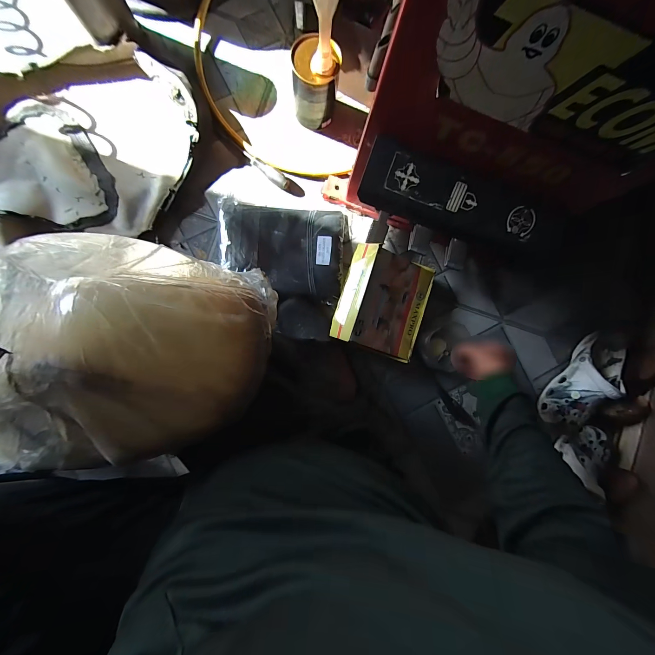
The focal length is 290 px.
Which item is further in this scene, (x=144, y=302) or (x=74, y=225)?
(x=74, y=225)

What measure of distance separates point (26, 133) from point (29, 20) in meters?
0.280

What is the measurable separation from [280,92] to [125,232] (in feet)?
1.661

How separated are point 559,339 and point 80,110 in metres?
1.294

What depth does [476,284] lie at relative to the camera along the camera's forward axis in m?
0.727

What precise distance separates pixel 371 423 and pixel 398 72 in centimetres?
62.9

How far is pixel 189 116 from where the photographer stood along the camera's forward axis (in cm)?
61.8

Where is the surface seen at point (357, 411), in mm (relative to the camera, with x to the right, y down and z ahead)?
(68, 192, 652)

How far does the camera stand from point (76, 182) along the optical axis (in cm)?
65.3

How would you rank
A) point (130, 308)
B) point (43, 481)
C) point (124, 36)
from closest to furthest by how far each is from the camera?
1. point (130, 308)
2. point (43, 481)
3. point (124, 36)

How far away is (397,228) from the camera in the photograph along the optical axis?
72.7cm

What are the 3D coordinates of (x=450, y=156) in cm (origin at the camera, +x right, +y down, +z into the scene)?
(18.7, -25.9, 43.4)

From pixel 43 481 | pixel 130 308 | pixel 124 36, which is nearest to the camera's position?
pixel 130 308

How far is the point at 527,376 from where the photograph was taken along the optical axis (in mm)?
732

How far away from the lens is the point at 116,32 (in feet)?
2.037

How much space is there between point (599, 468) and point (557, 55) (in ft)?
2.743

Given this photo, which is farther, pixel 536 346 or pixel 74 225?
pixel 536 346

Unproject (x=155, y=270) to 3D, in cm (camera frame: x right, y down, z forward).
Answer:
(-19.9, -6.6, 33.1)

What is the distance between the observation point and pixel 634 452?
69.8 centimetres

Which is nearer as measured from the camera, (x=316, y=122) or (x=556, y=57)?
(x=556, y=57)

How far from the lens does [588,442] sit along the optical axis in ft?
2.245

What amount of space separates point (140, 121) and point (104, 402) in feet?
2.338

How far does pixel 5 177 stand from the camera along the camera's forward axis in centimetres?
62.6
